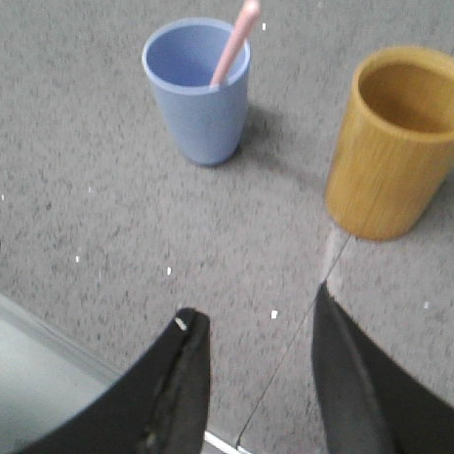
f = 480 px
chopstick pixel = (234, 43)
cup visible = yep
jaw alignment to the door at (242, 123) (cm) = not visible
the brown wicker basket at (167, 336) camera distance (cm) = no brown wicker basket visible
